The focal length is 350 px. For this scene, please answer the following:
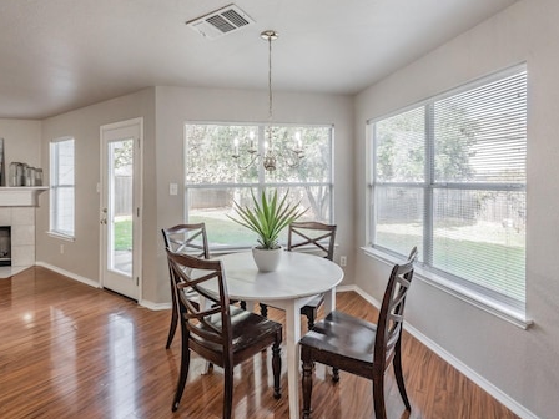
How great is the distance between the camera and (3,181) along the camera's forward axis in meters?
5.47

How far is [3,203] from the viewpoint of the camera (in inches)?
209

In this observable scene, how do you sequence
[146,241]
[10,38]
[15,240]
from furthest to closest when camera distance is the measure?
[15,240]
[146,241]
[10,38]

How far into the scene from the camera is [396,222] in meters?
3.52

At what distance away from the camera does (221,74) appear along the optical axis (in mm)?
3290

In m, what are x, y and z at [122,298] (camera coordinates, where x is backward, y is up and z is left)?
(-4.08, -1.02, 1.82)

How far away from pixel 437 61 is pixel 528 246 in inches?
60.4

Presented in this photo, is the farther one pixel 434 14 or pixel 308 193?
pixel 308 193

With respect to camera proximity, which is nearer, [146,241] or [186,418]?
[186,418]

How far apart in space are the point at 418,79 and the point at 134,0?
7.49 ft

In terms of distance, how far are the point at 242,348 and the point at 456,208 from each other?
185 cm

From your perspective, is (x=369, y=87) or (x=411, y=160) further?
(x=369, y=87)

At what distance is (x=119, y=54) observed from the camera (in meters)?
2.73

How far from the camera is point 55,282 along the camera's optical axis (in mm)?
4690

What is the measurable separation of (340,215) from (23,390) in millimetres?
3267

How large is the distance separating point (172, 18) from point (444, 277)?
8.86 feet

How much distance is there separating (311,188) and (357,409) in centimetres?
247

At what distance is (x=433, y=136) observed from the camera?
9.57 feet

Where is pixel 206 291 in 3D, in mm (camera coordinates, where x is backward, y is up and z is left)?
(-1987, -452, 411)

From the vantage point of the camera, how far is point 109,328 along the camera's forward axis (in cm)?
326

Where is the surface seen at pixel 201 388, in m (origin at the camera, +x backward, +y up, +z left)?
(-2.35, -1.16, 0.51)

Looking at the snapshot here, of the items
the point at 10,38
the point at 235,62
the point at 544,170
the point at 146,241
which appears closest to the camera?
the point at 544,170

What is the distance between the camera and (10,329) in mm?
3198
